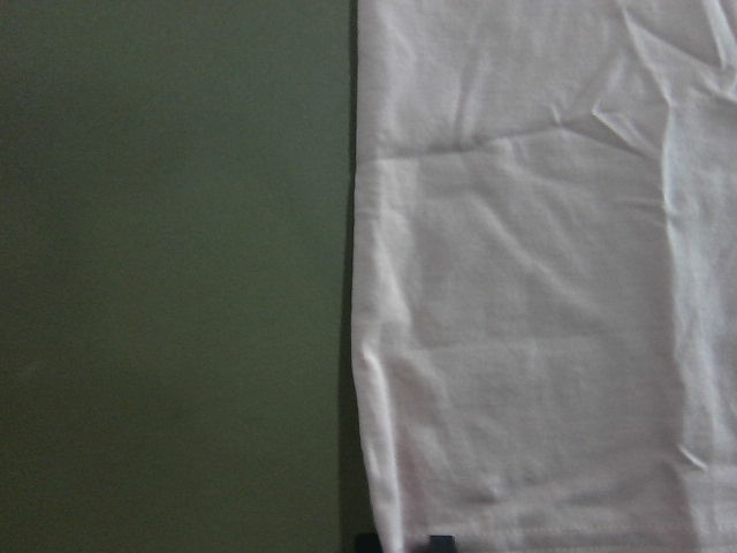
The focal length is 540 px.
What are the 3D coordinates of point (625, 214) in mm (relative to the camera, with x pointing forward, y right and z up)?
(172, 82, 21)

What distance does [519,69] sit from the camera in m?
0.173

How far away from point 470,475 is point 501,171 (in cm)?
9.3

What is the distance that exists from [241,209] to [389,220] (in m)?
0.044

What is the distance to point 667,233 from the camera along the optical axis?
17.2 cm

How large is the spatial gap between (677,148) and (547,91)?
0.047 m

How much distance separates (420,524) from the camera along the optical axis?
0.155 m

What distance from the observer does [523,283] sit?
0.543 feet

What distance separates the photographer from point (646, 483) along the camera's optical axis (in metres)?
0.163

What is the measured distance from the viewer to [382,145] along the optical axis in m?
0.165

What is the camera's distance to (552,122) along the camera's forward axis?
0.565 ft

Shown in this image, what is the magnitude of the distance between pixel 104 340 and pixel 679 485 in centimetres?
17.7

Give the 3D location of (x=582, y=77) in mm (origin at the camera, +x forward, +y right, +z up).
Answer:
(175, 70, 66)

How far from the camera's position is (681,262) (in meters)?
0.172

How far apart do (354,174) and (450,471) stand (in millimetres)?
93

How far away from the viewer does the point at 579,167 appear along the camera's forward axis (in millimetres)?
172

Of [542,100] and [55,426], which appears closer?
[55,426]

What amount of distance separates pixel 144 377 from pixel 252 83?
0.303ft

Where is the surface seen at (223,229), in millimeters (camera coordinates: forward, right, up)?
(157, -43, 15)
